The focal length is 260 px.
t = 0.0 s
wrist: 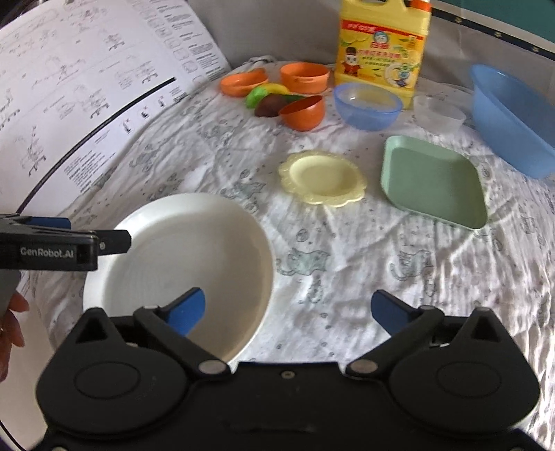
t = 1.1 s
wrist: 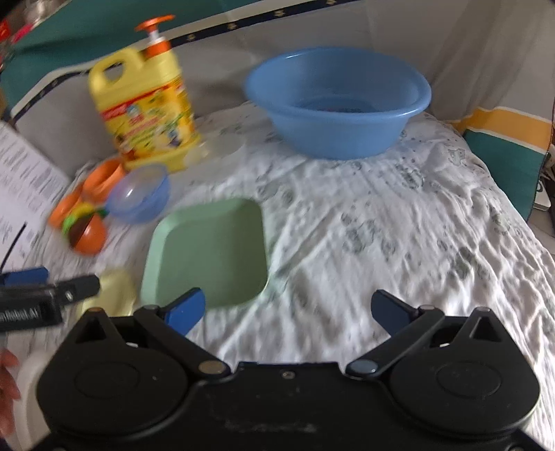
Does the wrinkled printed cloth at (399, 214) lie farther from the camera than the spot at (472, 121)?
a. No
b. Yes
a
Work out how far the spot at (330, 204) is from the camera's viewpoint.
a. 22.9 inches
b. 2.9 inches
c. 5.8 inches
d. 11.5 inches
d
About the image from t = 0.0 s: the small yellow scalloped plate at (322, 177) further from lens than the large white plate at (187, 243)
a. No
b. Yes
b
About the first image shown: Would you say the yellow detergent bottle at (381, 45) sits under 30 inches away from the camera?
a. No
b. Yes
b
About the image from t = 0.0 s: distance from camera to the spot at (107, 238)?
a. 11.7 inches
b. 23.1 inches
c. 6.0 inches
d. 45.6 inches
c
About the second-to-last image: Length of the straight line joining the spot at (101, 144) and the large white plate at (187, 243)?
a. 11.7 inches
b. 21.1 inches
a
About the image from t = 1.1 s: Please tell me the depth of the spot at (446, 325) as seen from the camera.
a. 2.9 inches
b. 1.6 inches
a
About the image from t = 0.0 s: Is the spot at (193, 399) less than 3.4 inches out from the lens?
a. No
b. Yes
b
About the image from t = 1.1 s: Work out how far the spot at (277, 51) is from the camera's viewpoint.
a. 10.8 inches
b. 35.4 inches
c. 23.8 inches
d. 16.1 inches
d
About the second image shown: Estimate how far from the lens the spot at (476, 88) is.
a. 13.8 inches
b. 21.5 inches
a
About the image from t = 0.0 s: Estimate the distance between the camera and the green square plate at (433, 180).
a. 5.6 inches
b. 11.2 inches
b
